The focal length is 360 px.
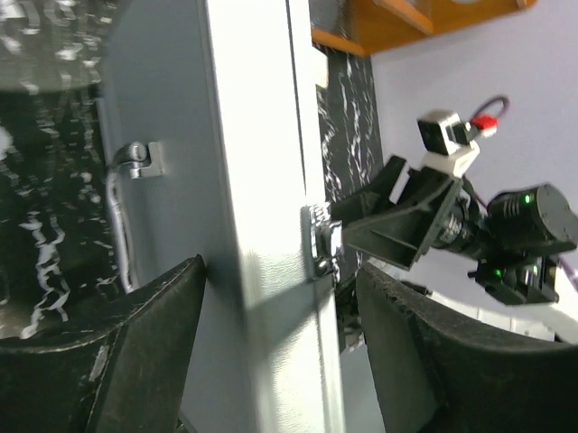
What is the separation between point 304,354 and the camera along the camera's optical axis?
14.6 centimetres

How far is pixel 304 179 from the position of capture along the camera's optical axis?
0.142 metres

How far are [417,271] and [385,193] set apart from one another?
23.89 inches

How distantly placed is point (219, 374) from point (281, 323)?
0.046 m

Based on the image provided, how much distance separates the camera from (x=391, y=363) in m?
0.091

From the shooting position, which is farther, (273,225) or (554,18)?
(554,18)

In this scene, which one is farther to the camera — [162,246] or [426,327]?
[162,246]

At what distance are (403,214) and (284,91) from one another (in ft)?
0.765

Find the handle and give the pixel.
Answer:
(116, 212)

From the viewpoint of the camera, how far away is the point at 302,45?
0.457 ft

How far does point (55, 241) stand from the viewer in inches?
12.13

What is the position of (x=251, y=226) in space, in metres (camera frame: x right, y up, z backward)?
(-0.011, -0.003, -0.128)

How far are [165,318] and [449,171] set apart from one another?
32.6 centimetres

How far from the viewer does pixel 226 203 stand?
0.410 feet

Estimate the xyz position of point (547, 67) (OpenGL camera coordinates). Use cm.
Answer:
(48.6, 27.8, -64.1)

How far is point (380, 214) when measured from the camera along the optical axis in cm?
34.1

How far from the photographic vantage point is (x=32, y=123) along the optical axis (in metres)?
0.293

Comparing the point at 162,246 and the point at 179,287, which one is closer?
the point at 179,287
